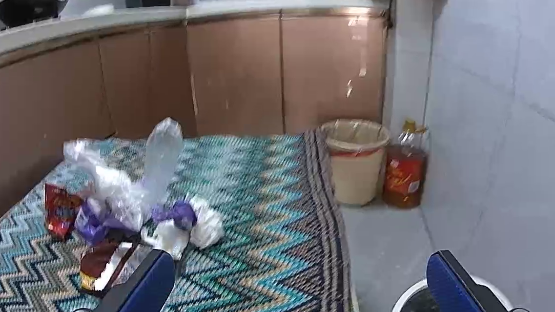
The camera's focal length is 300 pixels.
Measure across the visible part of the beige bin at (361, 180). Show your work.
Actual size: about 34.8 cm
Edge pixels: (352, 119), (371, 201)
Apparent size = sqrt((371 - 352)^2 + (201 - 119)^2) = 84 px
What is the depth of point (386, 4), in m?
1.040
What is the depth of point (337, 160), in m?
1.092
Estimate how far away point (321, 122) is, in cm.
137.3
